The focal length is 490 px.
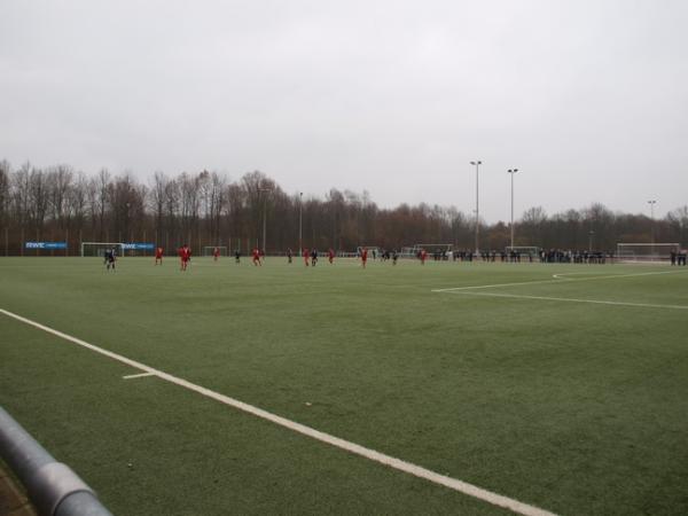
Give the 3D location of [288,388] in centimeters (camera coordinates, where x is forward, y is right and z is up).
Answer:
(580, -66, -155)

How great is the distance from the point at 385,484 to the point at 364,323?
7372 millimetres

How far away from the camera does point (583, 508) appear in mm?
3148

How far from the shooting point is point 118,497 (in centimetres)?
330

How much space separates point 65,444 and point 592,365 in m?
6.61

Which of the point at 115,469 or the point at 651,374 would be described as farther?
the point at 651,374

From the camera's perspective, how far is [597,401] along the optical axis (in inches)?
210

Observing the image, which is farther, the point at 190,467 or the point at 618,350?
the point at 618,350

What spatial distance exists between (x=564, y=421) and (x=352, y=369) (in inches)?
112

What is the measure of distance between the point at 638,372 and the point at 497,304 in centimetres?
787

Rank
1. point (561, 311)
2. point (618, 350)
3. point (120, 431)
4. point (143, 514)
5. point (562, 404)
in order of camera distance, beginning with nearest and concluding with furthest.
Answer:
point (143, 514) → point (120, 431) → point (562, 404) → point (618, 350) → point (561, 311)

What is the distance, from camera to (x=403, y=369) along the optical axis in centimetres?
675

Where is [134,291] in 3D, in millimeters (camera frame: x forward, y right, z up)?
(18031, -7760, -1254)

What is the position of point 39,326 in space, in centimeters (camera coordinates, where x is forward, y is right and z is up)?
(1037, -649, -145)

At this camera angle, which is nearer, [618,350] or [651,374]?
[651,374]

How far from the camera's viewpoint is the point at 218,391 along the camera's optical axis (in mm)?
5668

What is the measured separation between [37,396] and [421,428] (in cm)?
430

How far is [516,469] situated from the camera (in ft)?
12.1

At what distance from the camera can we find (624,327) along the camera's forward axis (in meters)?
10.3

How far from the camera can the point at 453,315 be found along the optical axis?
12.1 m

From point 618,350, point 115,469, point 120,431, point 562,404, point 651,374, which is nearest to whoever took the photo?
point 115,469

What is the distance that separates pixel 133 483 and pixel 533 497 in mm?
2800

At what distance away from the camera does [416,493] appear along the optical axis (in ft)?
10.9
